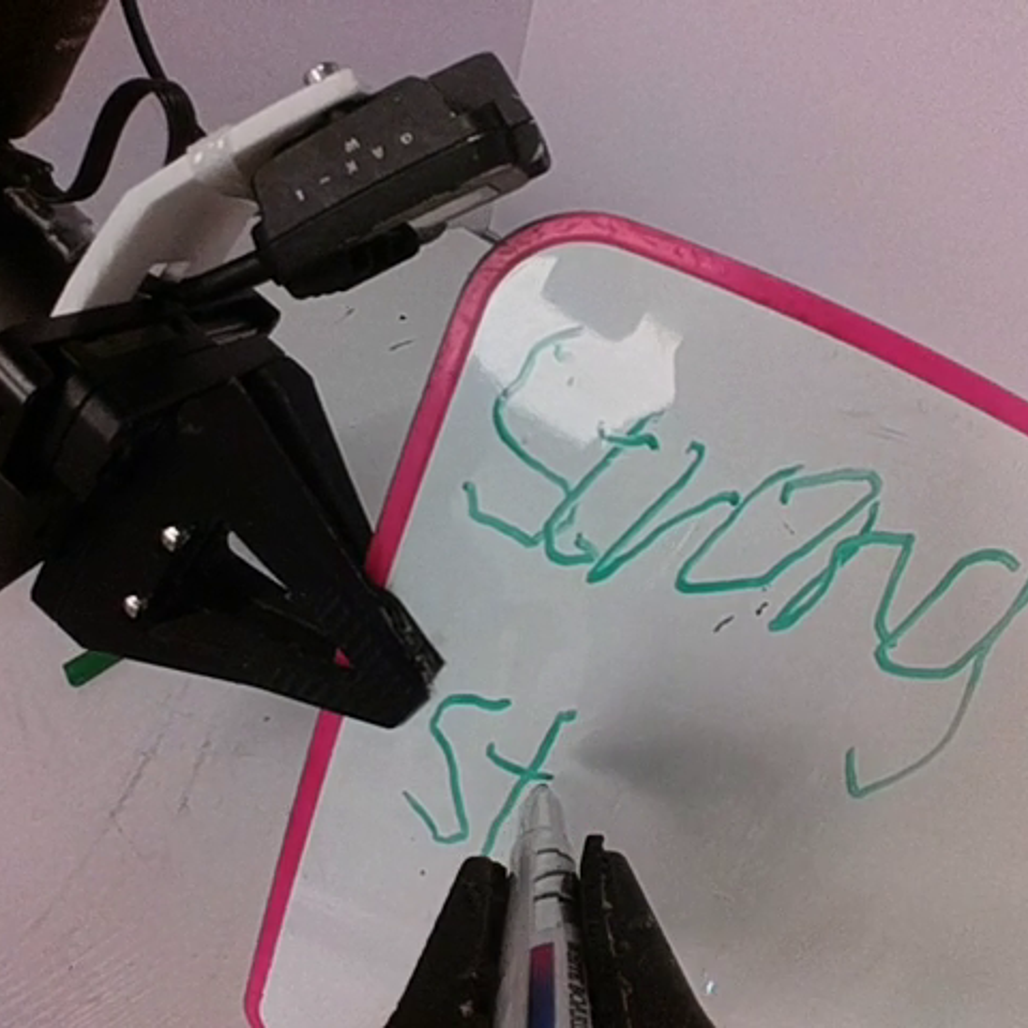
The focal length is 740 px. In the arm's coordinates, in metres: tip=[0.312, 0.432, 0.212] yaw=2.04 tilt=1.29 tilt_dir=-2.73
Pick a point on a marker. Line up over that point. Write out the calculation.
Marker: pixel (542, 990)
Where the gripper would land: (555, 886)
Gap right in the image ≈ -0.006 m
Gap up in the image ≈ -0.019 m
Image right, in the arm's axes = (cos(yaw), sin(yaw)) = (cos(2.04), sin(2.04)) = (-0.452, 0.892)
Image up, in the arm's axes = (-sin(yaw), cos(yaw)) = (-0.892, -0.452)
Move = gap right * image right + gap up * image up = -0.006 * (-0.452, 0.892) + (-0.019) * (-0.892, -0.452) = (0.020, 0.003) m
Target = tip + move = (0.312, 0.432) + (0.020, 0.003) = (0.332, 0.435) m
Distance to move = sqrt(0.020^2 + 0.003^2) = 0.02022 m
Lined up before the move (within 0.02 m)? 0.02022 >= 0.02, so no
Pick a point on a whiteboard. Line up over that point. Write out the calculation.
Whiteboard: pixel (838, 632)
Where the gripper would land: (555, 886)
Gap right in the image ≈ 0.058 m
Gap up in the image ≈ 0.051 m
Image right, in the arm's axes = (cos(yaw), sin(yaw)) = (cos(2.04), sin(2.04)) = (-0.452, 0.892)
Image up, in the arm's axes = (-sin(yaw), cos(yaw)) = (-0.892, -0.452)
Move = gap right * image right + gap up * image up = 0.058 * (-0.452, 0.892) + 0.051 * (-0.892, -0.452) = (-0.072, 0.029) m
Target = tip + move = (0.312, 0.432) + (-0.072, 0.029) = (0.240, 0.461) m
Distance to move = sqrt((-0.072)^2 + 0.029^2) = 0.078 m
Lined up before the move (within 0.02 m)? 0.078 >= 0.02, so no
